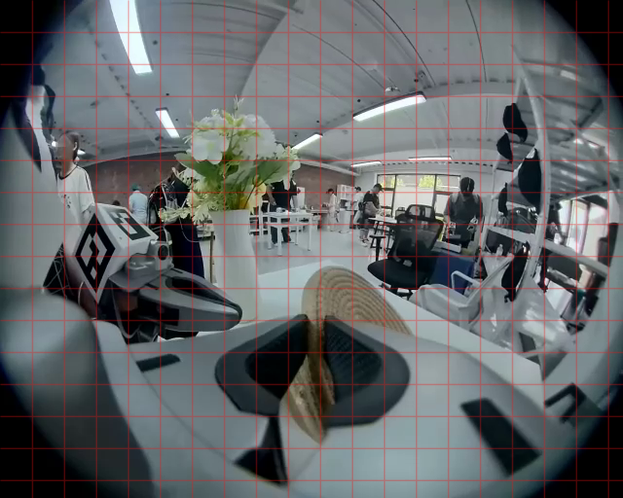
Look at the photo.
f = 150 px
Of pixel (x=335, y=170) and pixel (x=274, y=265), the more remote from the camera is pixel (x=335, y=170).
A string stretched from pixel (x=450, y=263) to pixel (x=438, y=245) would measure 0.31 metres.
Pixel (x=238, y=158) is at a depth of 0.12 metres.
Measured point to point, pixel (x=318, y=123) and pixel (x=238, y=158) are 3.86 metres apart.
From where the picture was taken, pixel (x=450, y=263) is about 1.11 metres away.
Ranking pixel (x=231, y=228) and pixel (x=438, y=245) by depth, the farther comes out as pixel (x=438, y=245).
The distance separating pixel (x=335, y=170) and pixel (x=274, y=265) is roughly 4.52 metres.
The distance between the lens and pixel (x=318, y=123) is 2.84 metres.
